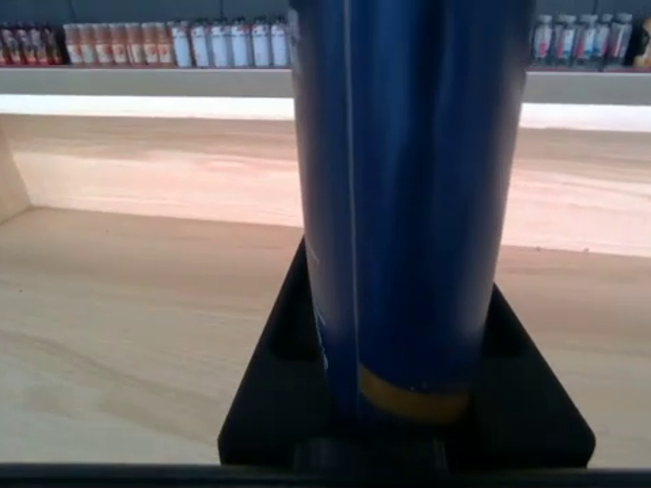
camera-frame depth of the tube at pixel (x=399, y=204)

0.051 m

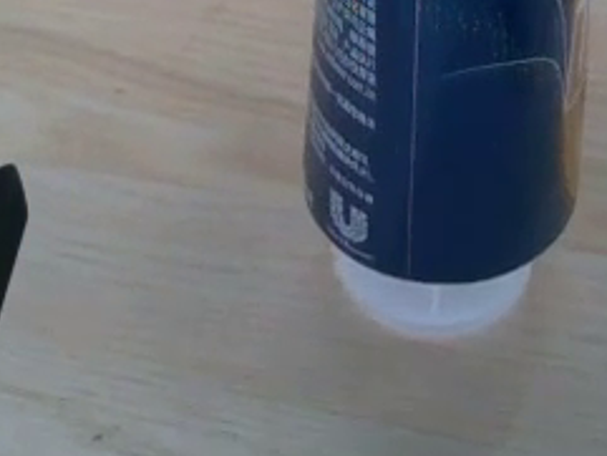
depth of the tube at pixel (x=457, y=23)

0.116 m

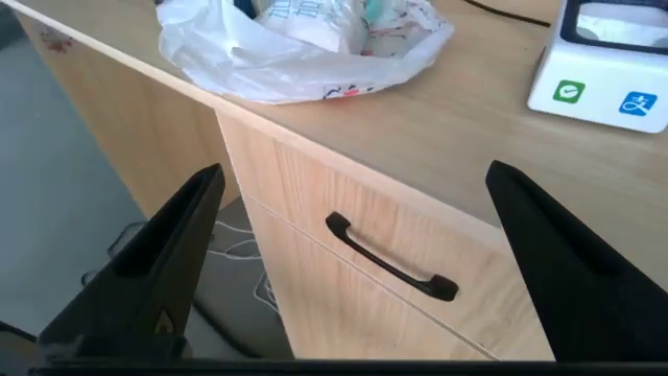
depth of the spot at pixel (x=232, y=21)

0.277 m

